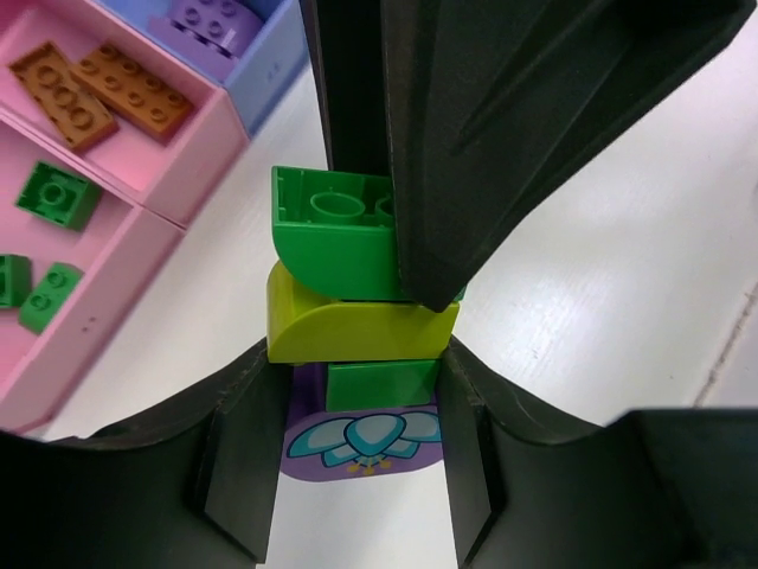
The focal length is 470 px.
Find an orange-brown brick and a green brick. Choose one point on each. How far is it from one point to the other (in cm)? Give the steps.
Orange-brown brick: at (79, 117), depth ~ 29.2 cm
Green brick: at (64, 198), depth ~ 27.4 cm
Offset in the image plane ~ 5.5 cm
Depth offset = 29.2 - 27.4 = 1.8 cm
Distance = sqrt(offset in the image plane**2 + depth offset**2) = sqrt(5.5**2 + 1.8**2) = 5.8 cm
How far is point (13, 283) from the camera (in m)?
0.272
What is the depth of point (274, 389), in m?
0.119
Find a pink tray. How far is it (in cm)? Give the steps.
Pixel: (169, 178)
Edges: (65, 159), (145, 39)
Apparent size = sqrt((145 - 65)**2 + (159 - 39)**2) = 144 px
Actual size ~ 7.7 cm
Depth = focal length * actual size / apparent size = 470 * 7.7 / 144 = 25.1 cm
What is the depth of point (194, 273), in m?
0.305
